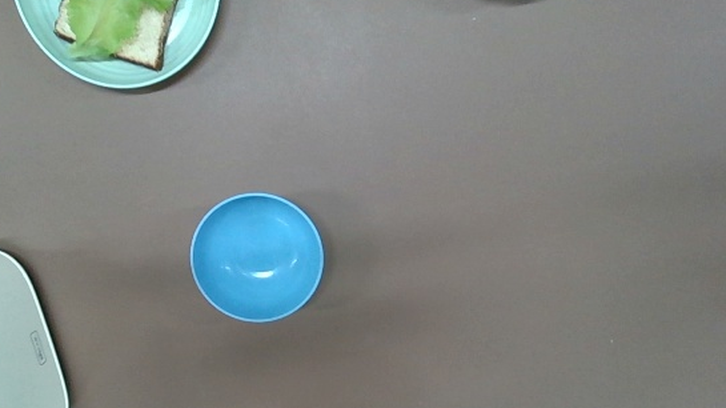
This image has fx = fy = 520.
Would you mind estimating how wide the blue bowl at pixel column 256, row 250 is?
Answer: About 0.136 metres
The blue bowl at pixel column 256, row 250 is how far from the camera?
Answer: About 0.562 metres
